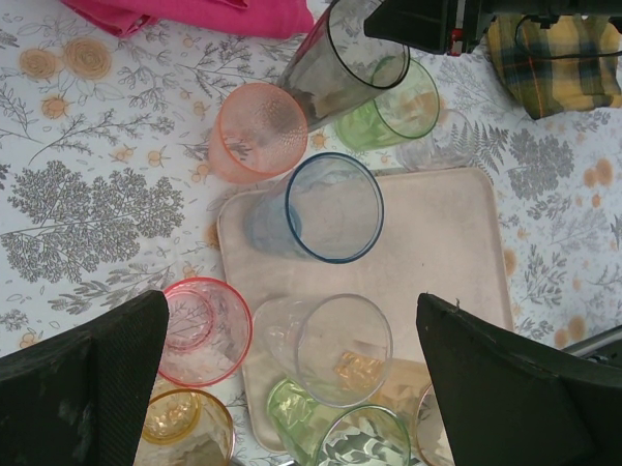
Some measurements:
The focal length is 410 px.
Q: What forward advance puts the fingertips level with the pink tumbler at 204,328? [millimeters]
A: That'd be 113 mm.
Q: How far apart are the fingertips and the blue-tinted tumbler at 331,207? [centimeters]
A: roughly 21.9 cm
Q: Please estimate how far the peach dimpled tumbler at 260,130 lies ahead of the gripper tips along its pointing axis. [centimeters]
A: 27.5 cm more.
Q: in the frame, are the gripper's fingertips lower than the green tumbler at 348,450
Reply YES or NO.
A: NO.
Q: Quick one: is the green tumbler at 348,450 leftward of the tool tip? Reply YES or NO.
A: NO
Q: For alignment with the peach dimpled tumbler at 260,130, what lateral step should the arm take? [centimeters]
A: That's 3.2 cm left.
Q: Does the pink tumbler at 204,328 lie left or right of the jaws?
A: That's left.
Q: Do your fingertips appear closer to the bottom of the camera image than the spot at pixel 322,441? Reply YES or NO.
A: NO.
